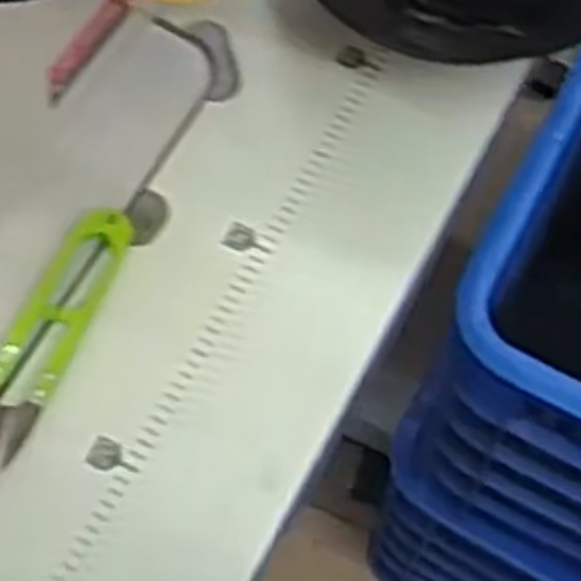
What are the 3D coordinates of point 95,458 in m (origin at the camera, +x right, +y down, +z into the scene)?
(-0.070, 0.060, 0.455)

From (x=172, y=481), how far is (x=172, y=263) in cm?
8.7

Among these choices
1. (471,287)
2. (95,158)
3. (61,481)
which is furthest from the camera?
(471,287)

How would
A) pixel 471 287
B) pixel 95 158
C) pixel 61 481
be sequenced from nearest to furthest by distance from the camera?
pixel 61 481
pixel 95 158
pixel 471 287

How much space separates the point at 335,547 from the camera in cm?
121.3

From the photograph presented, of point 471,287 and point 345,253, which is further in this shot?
point 471,287

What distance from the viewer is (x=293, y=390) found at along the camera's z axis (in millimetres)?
466

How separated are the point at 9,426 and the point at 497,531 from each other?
1.719ft

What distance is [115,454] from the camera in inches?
17.97

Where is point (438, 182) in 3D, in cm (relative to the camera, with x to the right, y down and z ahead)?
(6.1, -4.4, 50.2)

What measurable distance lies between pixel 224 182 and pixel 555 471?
353mm

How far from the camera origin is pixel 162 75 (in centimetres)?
52.1

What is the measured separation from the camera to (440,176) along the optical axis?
503 millimetres

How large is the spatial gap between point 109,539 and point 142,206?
13.2 cm

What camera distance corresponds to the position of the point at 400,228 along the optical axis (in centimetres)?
49.2

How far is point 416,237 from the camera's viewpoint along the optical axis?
0.491 m

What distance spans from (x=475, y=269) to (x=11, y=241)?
0.954 ft

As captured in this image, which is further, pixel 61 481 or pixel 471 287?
pixel 471 287

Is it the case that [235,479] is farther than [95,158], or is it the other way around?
[95,158]

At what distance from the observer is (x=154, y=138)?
0.510 metres

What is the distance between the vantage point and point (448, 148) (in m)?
0.508

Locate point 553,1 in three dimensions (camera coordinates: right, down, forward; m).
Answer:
(0.101, -0.111, 0.463)

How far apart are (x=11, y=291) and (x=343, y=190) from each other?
136 mm
